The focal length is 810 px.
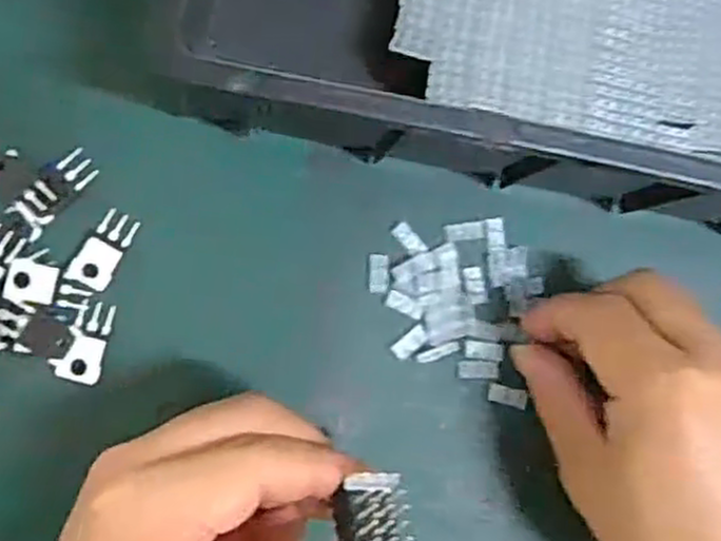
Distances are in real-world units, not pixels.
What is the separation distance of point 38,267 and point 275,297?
0.093m

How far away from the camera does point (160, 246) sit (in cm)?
31.7

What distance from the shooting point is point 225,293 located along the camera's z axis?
12.81 inches

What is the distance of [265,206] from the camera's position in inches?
12.93

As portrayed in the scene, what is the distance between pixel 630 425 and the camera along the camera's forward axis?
27.8 centimetres

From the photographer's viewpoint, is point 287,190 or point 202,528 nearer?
point 202,528

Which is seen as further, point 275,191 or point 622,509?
point 275,191

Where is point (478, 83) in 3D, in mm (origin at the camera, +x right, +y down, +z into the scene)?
(45, -72, 313)

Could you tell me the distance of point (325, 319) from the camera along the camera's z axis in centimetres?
33.2

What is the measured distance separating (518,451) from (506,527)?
0.031 metres

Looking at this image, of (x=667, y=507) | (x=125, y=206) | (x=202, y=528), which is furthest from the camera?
(x=125, y=206)

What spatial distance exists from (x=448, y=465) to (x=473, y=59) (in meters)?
0.163

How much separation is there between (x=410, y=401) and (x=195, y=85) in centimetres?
15.5

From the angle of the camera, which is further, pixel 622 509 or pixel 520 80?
pixel 520 80

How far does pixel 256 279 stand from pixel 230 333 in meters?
0.024

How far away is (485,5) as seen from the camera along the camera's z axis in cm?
31.6

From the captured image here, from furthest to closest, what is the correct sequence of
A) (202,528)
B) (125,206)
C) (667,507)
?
1. (125,206)
2. (667,507)
3. (202,528)

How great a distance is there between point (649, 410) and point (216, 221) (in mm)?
174

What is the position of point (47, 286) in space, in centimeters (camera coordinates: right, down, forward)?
(-11.9, 0.6, 30.0)

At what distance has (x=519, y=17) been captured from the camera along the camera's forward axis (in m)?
0.319

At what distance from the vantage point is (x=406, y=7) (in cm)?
31.3

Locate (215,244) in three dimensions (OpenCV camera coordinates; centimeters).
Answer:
(-5.9, -1.1, 32.4)

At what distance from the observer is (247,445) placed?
25.7 cm
